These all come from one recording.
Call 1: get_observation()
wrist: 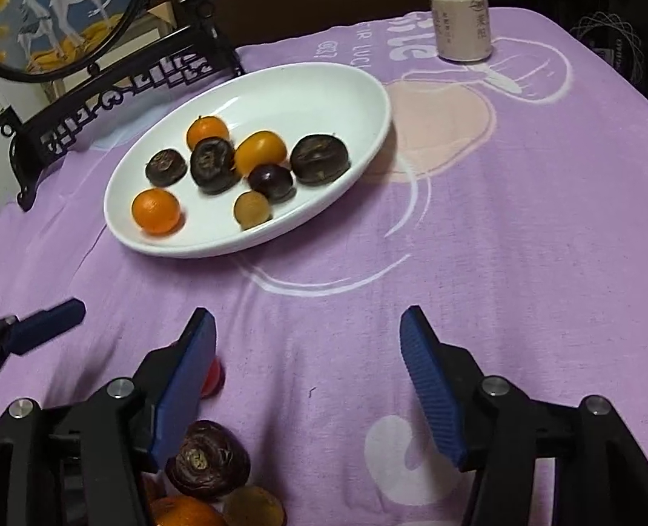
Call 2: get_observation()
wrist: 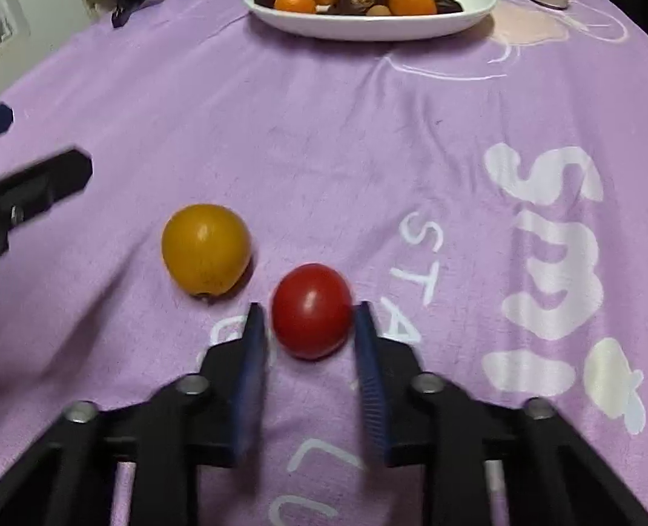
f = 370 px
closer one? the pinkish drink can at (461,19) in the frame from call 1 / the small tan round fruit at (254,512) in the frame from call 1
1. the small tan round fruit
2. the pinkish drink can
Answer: 1
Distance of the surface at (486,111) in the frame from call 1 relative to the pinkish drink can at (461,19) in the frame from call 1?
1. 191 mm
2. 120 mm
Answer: 2
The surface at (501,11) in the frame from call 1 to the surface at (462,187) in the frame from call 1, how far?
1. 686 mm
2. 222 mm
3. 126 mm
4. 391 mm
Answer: 4
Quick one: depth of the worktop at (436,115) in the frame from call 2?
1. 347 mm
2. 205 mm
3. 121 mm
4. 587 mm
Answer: 2
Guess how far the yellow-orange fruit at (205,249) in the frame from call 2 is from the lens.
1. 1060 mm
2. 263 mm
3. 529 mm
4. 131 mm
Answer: 4
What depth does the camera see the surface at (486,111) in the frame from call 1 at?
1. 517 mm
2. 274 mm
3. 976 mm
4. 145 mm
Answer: 2
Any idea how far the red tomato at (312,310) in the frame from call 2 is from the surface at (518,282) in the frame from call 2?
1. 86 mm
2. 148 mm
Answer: 1
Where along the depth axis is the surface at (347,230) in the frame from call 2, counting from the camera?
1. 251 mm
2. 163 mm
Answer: 2
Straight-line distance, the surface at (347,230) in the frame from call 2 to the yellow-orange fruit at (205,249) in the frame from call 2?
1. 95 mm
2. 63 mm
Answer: 2
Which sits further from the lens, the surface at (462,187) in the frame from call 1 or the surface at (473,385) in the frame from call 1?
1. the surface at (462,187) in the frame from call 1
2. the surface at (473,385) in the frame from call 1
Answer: 1
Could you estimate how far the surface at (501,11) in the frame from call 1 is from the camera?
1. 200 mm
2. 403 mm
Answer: 2
